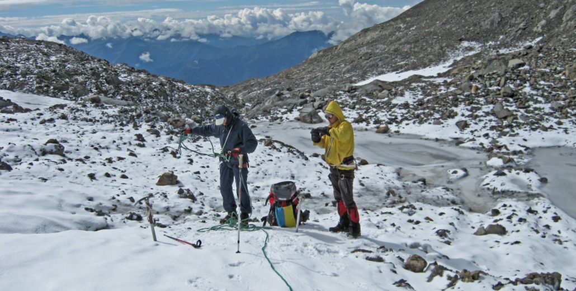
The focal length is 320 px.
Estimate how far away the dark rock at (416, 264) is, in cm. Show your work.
Edges: (406, 259), (425, 268)
True size ~ 28.4 cm
Size in the image = sqrt((425 - 406)**2 + (268 - 259)**2) = 21 px
Distance = focal length * true size / size in the image = 320 * 28.4 / 21 = 432.8 cm
